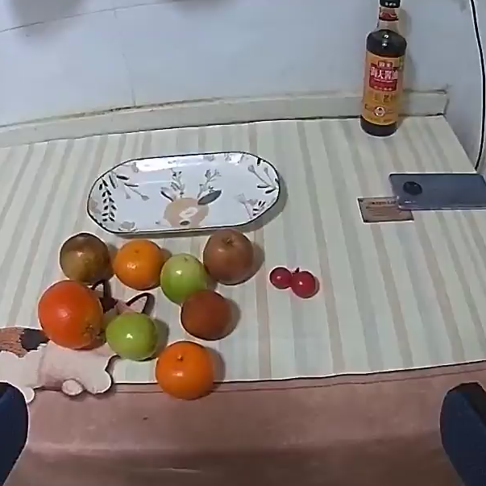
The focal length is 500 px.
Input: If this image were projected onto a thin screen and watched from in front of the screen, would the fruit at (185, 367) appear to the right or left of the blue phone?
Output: Left
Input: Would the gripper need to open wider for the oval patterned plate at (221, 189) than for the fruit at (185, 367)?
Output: Yes
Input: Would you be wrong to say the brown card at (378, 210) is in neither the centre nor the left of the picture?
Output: No
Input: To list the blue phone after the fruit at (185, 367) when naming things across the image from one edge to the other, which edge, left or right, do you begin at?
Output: Left
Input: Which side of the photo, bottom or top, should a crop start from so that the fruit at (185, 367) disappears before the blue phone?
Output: Bottom
